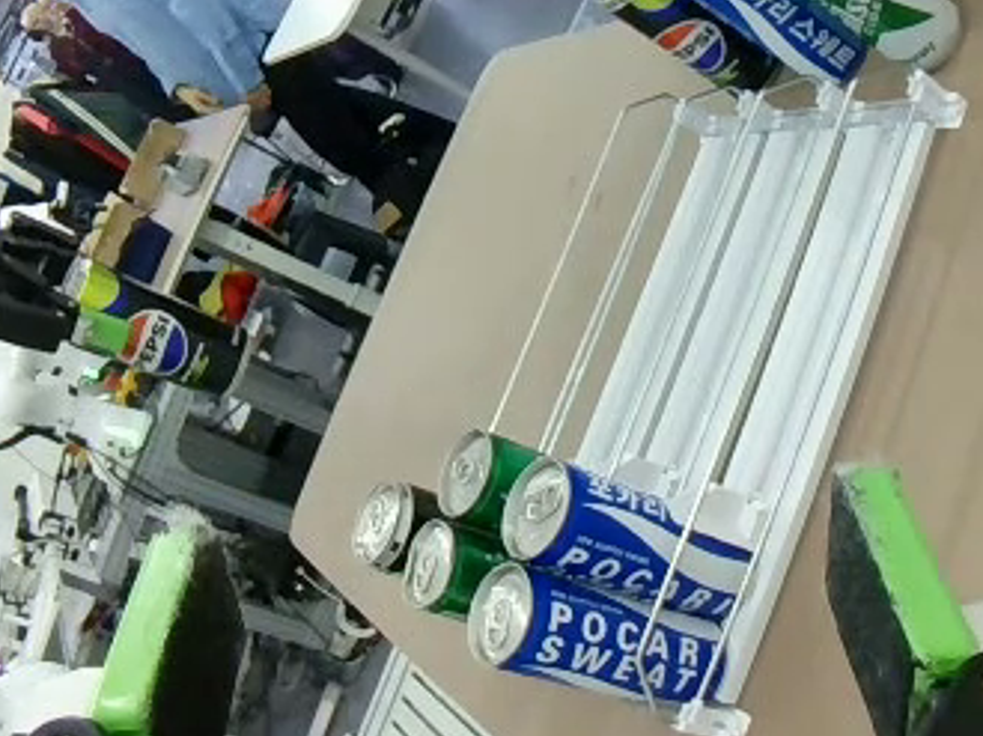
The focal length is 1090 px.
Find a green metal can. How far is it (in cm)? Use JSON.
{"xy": [481, 469], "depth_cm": 57.0}
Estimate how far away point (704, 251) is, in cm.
72.9
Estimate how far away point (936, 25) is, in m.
0.616
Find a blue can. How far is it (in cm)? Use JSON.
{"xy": [576, 525], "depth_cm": 49.6}
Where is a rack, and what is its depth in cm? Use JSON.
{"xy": [701, 400], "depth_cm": 66.4}
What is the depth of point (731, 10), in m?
0.661
